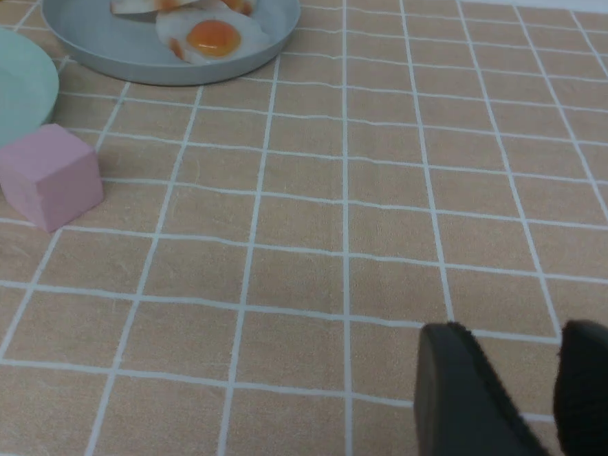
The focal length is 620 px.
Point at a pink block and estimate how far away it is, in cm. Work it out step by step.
Pixel: (48, 175)
Edges: (7, 200), (96, 153)
Span in the image = √((96 − 7)² + (200 − 153)²) = 101 px
Physical span ≈ 5.2 cm
Depth = focal length × physical span / span in the image = 620 × 5.2 / 101 = 31.9 cm
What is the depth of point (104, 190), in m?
0.336
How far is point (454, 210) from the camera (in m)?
0.338
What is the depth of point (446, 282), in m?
0.300
